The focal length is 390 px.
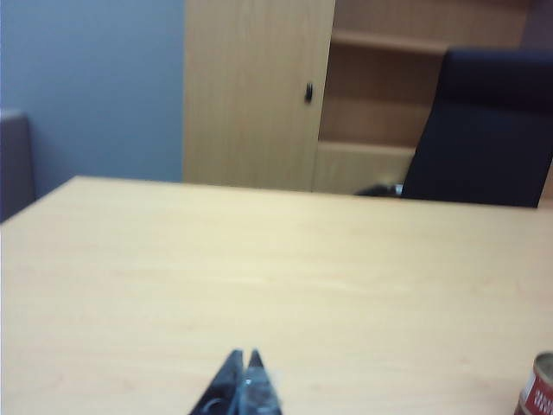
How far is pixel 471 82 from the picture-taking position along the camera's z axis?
1.469m

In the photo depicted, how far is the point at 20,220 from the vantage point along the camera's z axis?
642 millimetres

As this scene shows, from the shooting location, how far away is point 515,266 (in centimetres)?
65.6

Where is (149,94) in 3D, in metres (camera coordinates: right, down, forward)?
(-0.717, -0.606, 2.095)

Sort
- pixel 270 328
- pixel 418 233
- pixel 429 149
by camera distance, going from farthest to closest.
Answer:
1. pixel 429 149
2. pixel 418 233
3. pixel 270 328

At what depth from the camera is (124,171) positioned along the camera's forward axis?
2.233 meters

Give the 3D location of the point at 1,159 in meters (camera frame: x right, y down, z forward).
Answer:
(-1.380, -0.239, 1.920)

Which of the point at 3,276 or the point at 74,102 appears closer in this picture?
the point at 3,276

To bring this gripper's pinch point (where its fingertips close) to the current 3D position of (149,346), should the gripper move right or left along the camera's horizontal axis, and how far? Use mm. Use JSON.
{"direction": "left", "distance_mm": 124}

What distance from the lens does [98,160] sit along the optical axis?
2.199 meters

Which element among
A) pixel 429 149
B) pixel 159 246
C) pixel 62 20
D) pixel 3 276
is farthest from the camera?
pixel 62 20

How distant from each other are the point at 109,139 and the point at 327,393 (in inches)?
84.24

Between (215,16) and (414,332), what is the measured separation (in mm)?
1356

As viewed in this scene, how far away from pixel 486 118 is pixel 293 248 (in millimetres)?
1171

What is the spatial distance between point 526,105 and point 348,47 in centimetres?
90.8

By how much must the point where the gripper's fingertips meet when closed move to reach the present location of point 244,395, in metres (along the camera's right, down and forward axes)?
(0.001, 0.003, -0.009)

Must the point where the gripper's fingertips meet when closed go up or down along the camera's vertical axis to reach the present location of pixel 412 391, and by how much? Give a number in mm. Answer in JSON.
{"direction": "down", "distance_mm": 130}

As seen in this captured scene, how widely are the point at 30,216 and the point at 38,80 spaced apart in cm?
173.1

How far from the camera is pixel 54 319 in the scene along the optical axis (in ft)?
1.356

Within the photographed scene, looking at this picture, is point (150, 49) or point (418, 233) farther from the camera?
point (150, 49)

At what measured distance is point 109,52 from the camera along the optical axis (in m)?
2.011

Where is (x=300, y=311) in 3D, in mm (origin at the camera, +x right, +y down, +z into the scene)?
(20, 123, 469)

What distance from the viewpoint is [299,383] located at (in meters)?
0.360

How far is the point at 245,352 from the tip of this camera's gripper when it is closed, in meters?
0.317

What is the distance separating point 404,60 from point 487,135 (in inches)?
29.81

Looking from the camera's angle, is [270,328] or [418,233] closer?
[270,328]

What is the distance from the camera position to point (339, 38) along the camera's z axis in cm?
150.9
